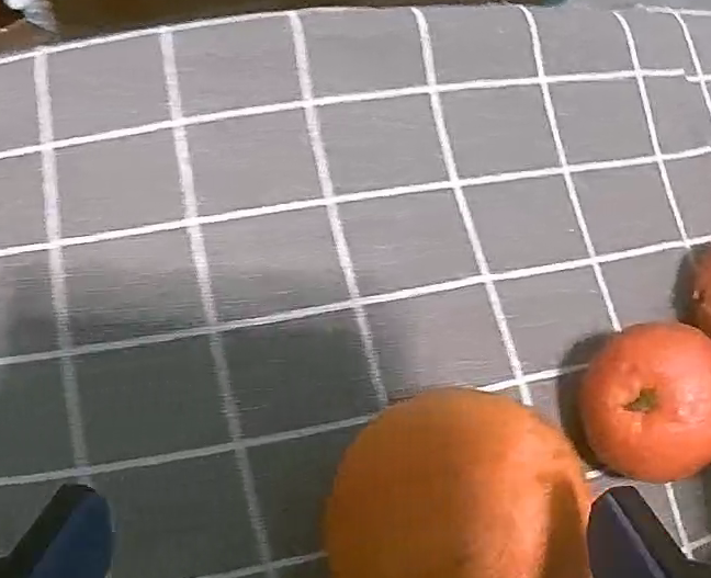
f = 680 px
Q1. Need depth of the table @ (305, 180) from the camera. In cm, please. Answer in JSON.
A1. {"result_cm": 19.9}

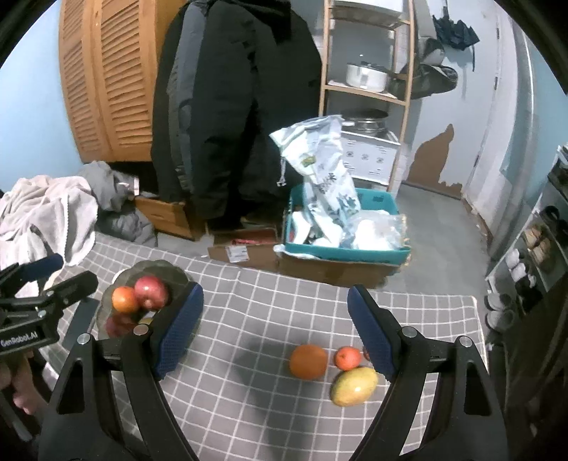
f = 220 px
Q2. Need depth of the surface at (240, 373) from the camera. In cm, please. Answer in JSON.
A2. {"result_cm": 30.2}

